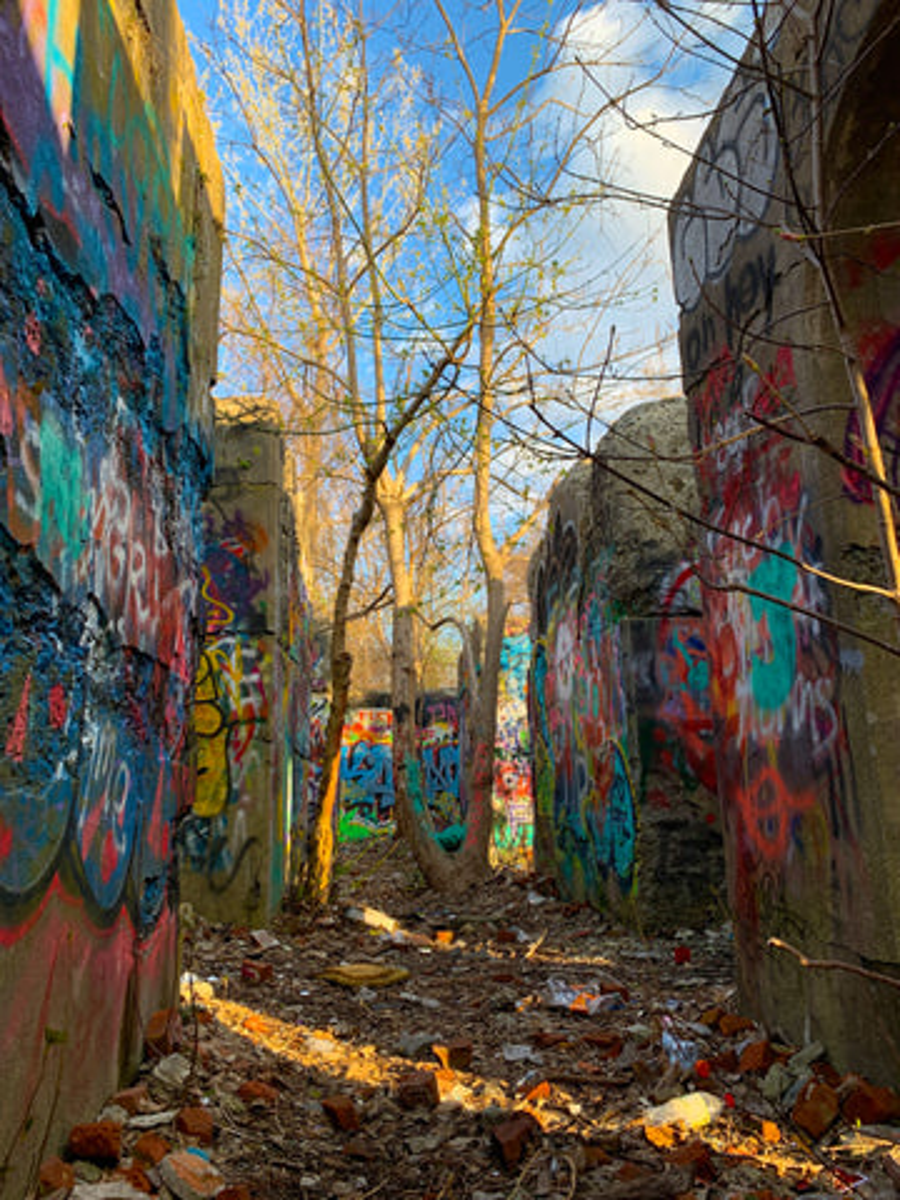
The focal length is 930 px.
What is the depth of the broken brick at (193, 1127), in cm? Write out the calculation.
Opposite edges: (176, 1124), (214, 1124)
True size ~ 9.7 cm
Size in pixels = 214 - 176 = 38 px
Depth = focal length * true size / size in pixels = 930 * 9.7 / 38 = 237.4 cm
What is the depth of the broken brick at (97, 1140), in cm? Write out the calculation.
Opposite edges: (66, 1144), (122, 1144)
True size ~ 12.0 cm
Size in pixels = 122 - 66 = 56 px
Depth = focal length * true size / size in pixels = 930 * 12.0 / 56 = 199.3 cm
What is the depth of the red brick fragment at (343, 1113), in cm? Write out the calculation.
Opposite edges: (341, 1094), (341, 1132)
True size ~ 10.7 cm
Size in pixels = 1132 - 1094 = 38 px
Depth = focal length * true size / size in pixels = 930 * 10.7 / 38 = 261.9 cm
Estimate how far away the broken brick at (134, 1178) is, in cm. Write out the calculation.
Opposite edges: (121, 1166), (155, 1193)
True size ~ 9.3 cm
Size in pixels = sqrt((155 - 121)**2 + (1193 - 1166)**2) = 43 px
Depth = focal length * true size / size in pixels = 930 * 9.3 / 43 = 201.1 cm
